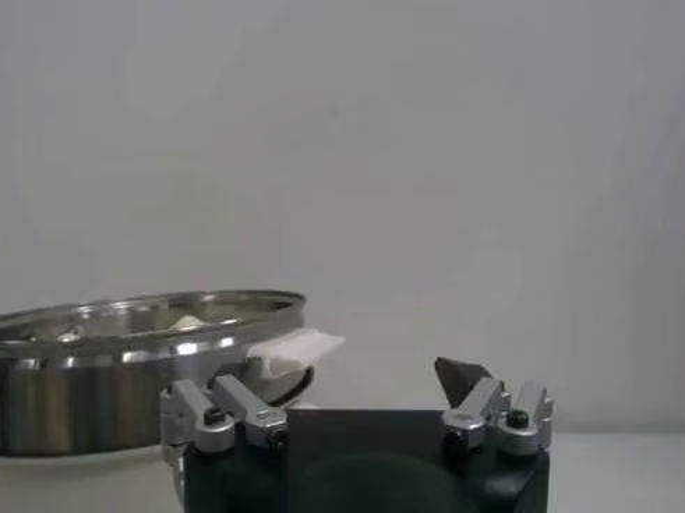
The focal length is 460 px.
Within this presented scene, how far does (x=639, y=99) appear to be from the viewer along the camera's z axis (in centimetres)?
58.6

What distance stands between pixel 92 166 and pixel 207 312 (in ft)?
1.301

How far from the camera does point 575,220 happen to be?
605 millimetres

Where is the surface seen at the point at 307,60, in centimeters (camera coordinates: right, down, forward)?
(-5.1, -28.2, 65.7)

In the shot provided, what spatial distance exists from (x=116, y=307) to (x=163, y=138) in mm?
311

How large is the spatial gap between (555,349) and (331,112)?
44.9 cm

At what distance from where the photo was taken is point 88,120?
727 millimetres

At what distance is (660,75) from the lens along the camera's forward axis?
1.906ft

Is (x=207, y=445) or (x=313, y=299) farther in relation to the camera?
(x=313, y=299)

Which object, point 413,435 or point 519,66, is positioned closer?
point 413,435

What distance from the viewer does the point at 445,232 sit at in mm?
632

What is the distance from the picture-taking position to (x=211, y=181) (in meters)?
0.690

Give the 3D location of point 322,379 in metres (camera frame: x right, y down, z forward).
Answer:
(-0.029, 0.181, 0.670)

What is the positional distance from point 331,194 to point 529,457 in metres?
0.538

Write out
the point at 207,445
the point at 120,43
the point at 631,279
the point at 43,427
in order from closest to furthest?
1. the point at 207,445
2. the point at 43,427
3. the point at 631,279
4. the point at 120,43

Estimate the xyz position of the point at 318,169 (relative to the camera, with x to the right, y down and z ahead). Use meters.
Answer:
(-0.035, -0.126, 0.660)

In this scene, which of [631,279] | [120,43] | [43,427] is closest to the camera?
[43,427]

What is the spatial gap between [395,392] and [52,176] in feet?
2.142

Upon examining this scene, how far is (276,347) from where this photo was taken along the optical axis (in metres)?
0.331

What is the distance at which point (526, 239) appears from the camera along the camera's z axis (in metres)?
0.616

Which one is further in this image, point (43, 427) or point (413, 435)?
point (43, 427)

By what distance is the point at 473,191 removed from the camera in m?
0.624

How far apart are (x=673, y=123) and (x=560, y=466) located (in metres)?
0.445
